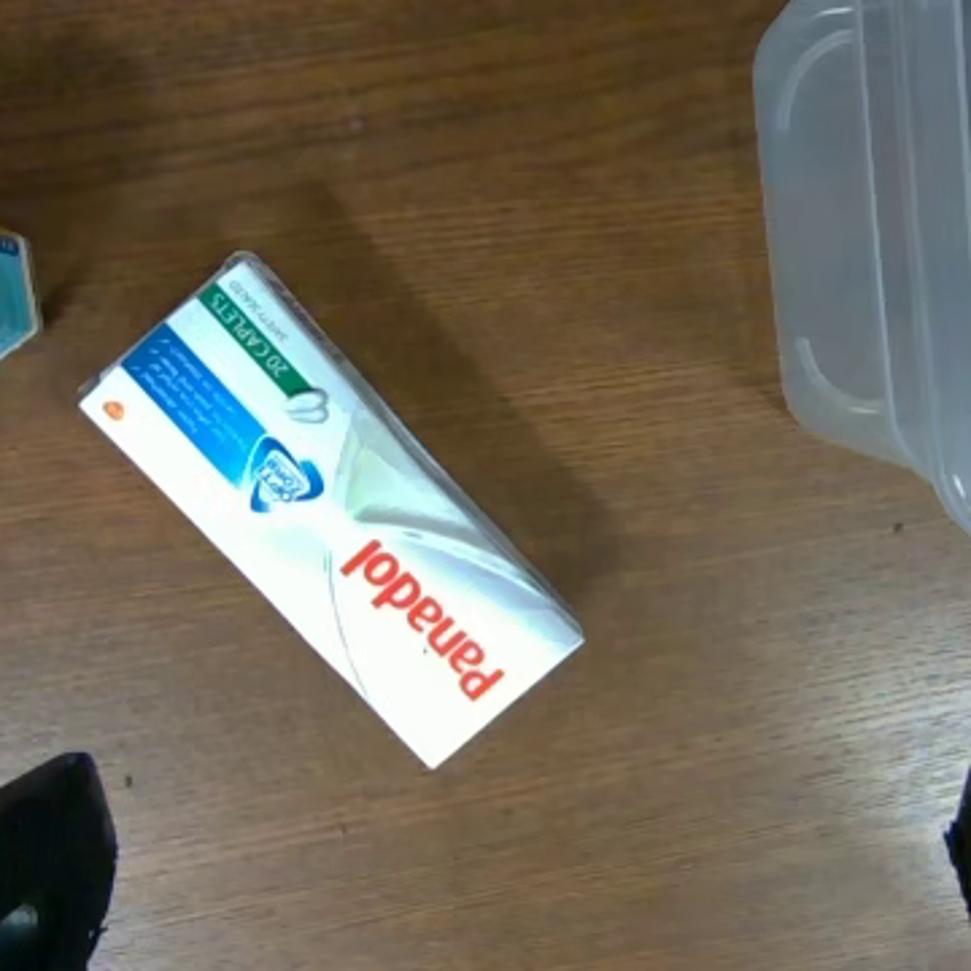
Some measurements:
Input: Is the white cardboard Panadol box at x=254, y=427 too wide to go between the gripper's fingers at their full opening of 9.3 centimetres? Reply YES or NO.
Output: NO
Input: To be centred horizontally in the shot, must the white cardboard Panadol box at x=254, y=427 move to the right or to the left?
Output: Right
